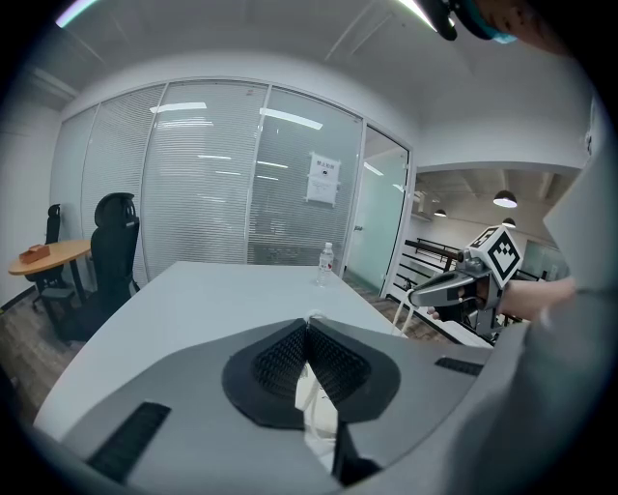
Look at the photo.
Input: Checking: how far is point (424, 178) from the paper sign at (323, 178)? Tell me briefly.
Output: Looks like 276 centimeters.
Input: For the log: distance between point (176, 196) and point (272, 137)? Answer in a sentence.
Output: I get 102 centimeters.
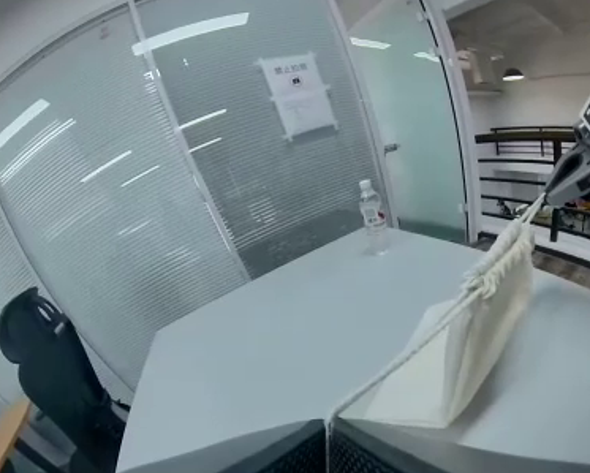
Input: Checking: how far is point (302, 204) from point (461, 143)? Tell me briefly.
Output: Looks like 148 centimeters.
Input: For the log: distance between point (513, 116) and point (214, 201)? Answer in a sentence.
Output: I get 518 centimeters.
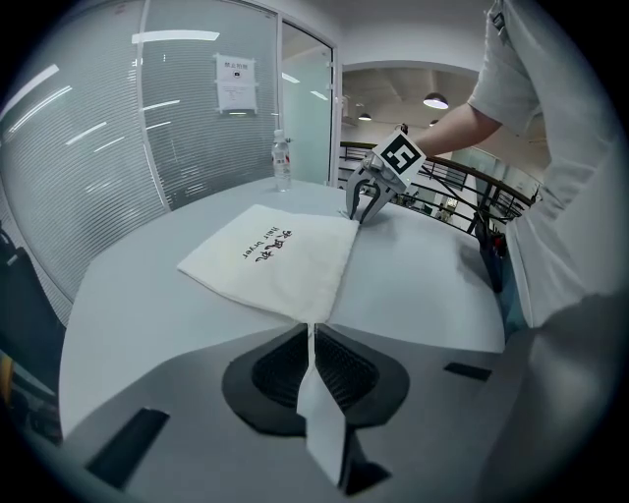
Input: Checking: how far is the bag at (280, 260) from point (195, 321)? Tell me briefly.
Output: Looks like 16 centimeters.
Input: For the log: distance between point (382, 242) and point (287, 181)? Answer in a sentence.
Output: I get 44 centimeters.
